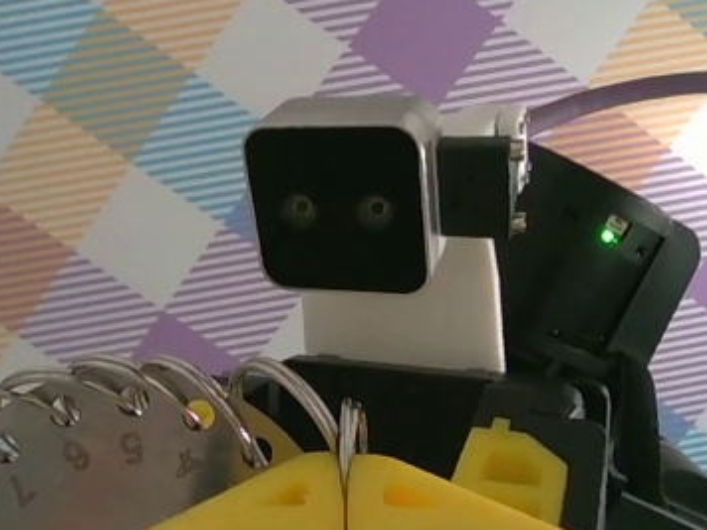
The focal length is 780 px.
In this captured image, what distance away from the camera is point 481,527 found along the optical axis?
7.5 cm

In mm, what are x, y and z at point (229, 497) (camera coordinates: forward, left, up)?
(82, 13, -24)

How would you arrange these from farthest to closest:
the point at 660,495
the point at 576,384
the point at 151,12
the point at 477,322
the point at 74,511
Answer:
the point at 151,12 > the point at 660,495 > the point at 576,384 > the point at 477,322 > the point at 74,511

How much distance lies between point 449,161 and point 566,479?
0.067 m

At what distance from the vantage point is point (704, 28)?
61.8 centimetres

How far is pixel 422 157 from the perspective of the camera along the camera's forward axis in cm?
16.3

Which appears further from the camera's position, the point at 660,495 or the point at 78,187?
the point at 78,187

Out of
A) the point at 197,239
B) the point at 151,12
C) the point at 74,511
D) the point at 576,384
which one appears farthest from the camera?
the point at 197,239

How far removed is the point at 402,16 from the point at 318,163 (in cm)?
47.1

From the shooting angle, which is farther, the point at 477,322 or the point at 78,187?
the point at 78,187

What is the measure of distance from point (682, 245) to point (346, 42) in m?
0.404

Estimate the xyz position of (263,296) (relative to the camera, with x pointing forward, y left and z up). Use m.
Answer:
(0.652, 0.075, -0.026)

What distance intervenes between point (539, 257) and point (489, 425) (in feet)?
0.334

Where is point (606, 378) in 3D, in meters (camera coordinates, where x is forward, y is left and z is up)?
(0.264, -0.084, -0.037)

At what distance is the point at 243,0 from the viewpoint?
59.6 centimetres

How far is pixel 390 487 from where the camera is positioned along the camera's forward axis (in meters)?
0.084

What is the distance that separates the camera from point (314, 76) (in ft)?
2.010

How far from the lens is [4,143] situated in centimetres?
61.1

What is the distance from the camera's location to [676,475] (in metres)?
0.270

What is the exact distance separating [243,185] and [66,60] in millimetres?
170

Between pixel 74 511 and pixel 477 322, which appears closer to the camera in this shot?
pixel 74 511

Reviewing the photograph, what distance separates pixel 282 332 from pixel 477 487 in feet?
1.726

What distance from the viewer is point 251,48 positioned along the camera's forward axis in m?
0.605
